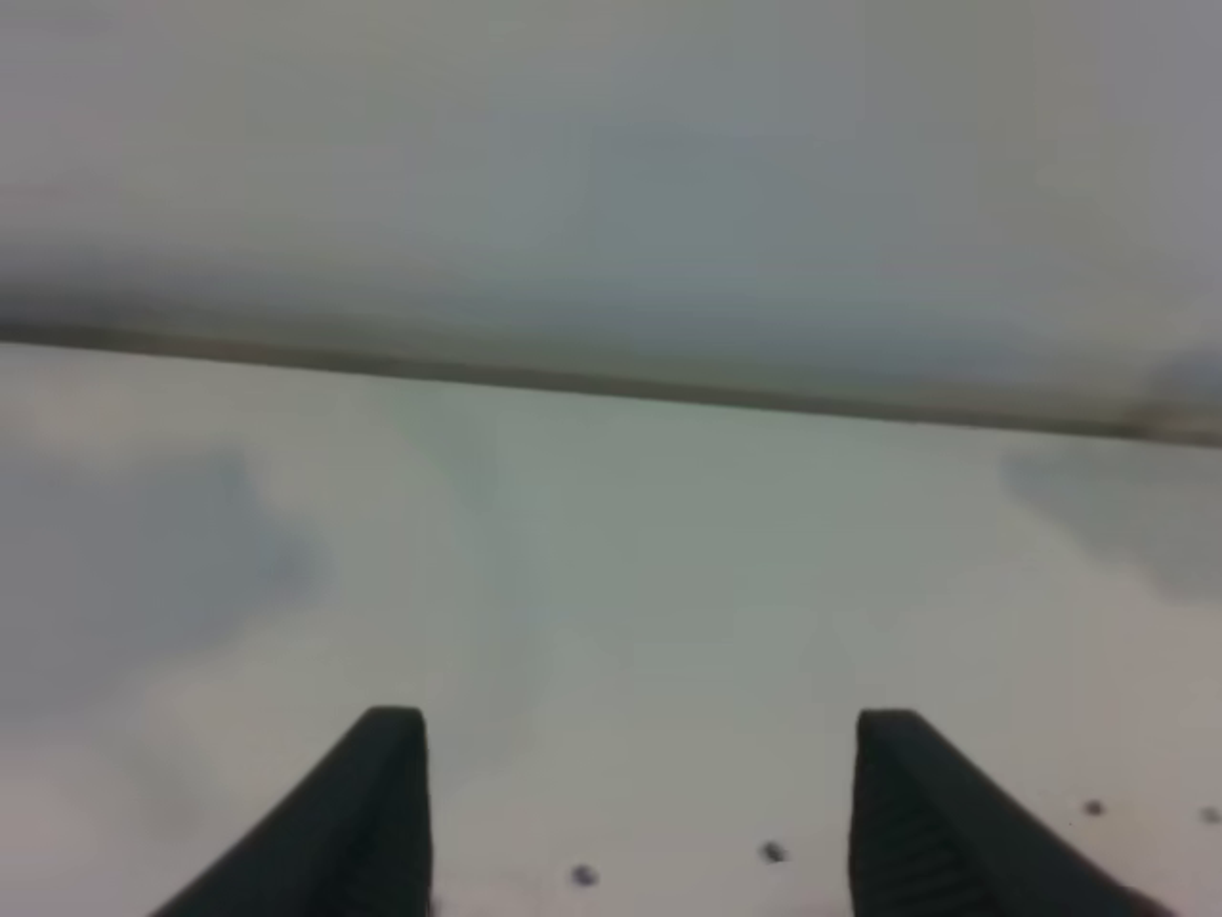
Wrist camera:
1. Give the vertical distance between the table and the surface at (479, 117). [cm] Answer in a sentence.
Its height is 8.2 cm.
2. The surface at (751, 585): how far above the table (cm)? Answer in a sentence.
Its height is 0.0 cm.
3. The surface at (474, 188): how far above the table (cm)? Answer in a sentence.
It's 4.8 cm up.
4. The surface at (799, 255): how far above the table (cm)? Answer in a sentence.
It's 4.2 cm up.
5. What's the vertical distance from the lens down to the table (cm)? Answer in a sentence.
The camera is at 33.1 cm.
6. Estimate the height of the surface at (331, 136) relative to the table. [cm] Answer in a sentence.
Its height is 6.0 cm.
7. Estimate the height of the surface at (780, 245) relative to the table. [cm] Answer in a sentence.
It's 4.6 cm up.
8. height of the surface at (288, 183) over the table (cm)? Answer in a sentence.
Its height is 3.3 cm.
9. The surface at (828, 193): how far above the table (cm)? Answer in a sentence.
It's 8.0 cm up.
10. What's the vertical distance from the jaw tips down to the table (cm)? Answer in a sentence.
The tips are 22.5 cm up.
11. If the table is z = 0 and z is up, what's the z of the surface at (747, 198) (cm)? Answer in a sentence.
Its height is 6.9 cm.
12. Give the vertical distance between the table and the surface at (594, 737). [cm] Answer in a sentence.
Its height is 0.0 cm.
